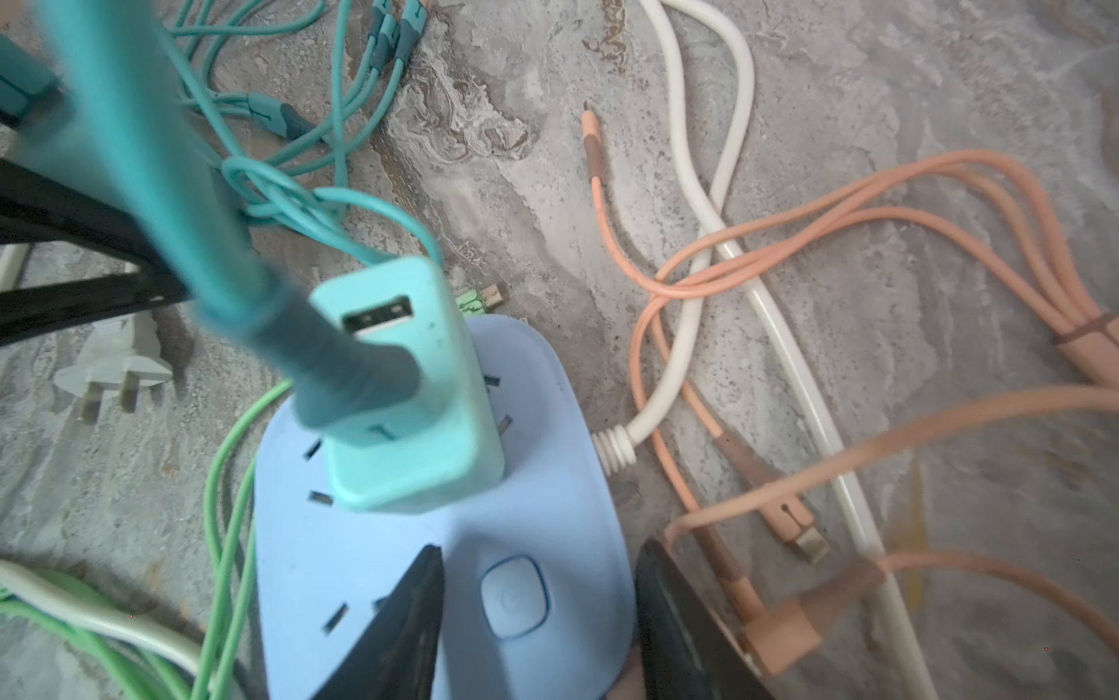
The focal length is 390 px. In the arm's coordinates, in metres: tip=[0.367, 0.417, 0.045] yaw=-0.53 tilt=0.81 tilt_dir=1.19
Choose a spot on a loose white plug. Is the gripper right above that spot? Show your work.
Loose white plug: at (115, 363)
Going straight down, the gripper lands at: (529, 564)
Offset right in the picture ≈ -0.164 m
Offset up in the picture ≈ 0.060 m
Picture right, in the arm's axes = (cos(yaw), sin(yaw)) = (cos(-0.53), sin(-0.53)) = (0.863, -0.506)
Picture up, in the arm's axes = (-sin(yaw), cos(yaw)) = (0.506, 0.863)
Move = offset right × picture right + offset up × picture up = -0.164 × (0.863, -0.506) + 0.060 × (0.506, 0.863) = (-0.111, 0.135) m
New position = tip + move = (0.367, 0.417) + (-0.111, 0.135) = (0.256, 0.552) m
Distance to move = √((-0.111)² + 0.135²) = 0.175 m
Lined up (within 0.02 m)? 0.175 ≥ 0.02, so no
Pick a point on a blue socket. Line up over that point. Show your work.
Blue socket: at (385, 549)
Going straight down, the gripper lands at: (529, 564)
Offset right in the picture ≈ -0.039 m
Offset up in the picture ≈ 0.003 m
Picture right, in the arm's axes = (cos(yaw), sin(yaw)) = (cos(-0.53), sin(-0.53)) = (0.863, -0.506)
Picture up, in the arm's axes = (-sin(yaw), cos(yaw)) = (0.506, 0.863)
Move = offset right × picture right + offset up × picture up = -0.039 × (0.863, -0.506) + 0.003 × (0.506, 0.863) = (-0.032, 0.022) m
New position = tip + move = (0.367, 0.417) + (-0.032, 0.022) = (0.335, 0.439) m
Distance to move = √((-0.032)² + 0.022²) = 0.039 m
Already lined up (within 0.02 m)? 0.039 ≥ 0.02, so no
